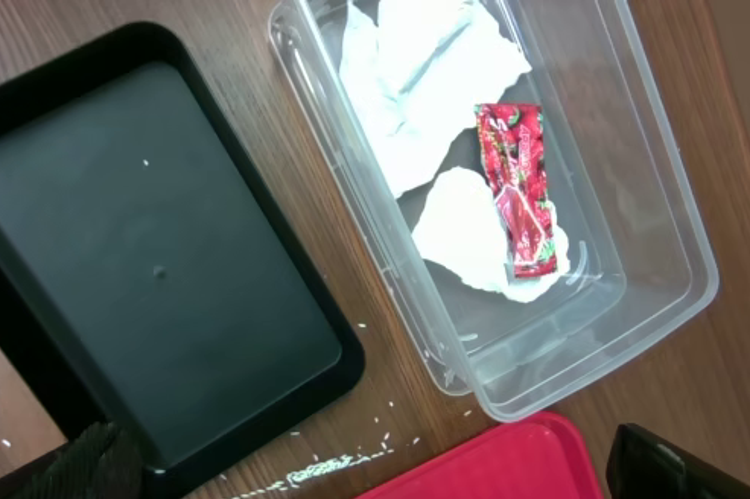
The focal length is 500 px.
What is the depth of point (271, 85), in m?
0.353
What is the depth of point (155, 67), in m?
0.334
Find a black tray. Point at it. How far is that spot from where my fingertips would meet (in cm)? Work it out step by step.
Where the fingertips would meet: at (368, 449), depth ≈ 9.5 cm
Black tray: at (76, 190), depth ≈ 32.8 cm
Forward = object depth - fingertip depth = 32.8 - 9.5 = 23.3 cm
Right of the fingertips ≈ -19.8 cm
Down from the fingertips ≈ -9.0 cm
Straight-line distance = √(forward² + right² + down²) = √(23.3² + (-19.8)² + (-9.0)²) = 31.9 cm
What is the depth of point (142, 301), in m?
0.342
